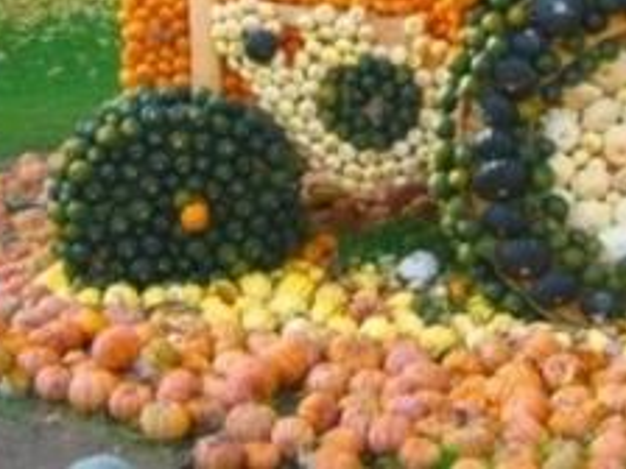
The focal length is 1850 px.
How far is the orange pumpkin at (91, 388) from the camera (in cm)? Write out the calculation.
Endpoints: (97, 365), (78, 410)
True size ≈ 12.3 cm
Apparent size = √((97 − 78)² + (410 − 365)²) = 49 px
Distance from the camera = focal length × true size / apparent size = 1850 × 12.3 / 49 = 464.4 cm
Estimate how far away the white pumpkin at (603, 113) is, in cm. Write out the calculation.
Endpoints: (582, 115), (619, 115)
True size ≈ 10.8 cm
Apparent size = 619 − 582 = 37 px
Distance from the camera = focal length × true size / apparent size = 1850 × 10.8 / 37 = 540.0 cm
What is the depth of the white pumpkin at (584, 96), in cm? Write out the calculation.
Endpoints: (560, 108), (601, 86)
True size ≈ 13.6 cm
Apparent size = √((601 − 560)² + (108 − 86)²) = 47 px
Distance from the camera = focal length × true size / apparent size = 1850 × 13.6 / 47 = 535.3 cm
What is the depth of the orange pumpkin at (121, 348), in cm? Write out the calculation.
Endpoints: (91, 346), (142, 346)
True size ≈ 13.3 cm
Apparent size = 142 − 91 = 51 px
Distance from the camera = focal length × true size / apparent size = 1850 × 13.3 / 51 = 482.5 cm
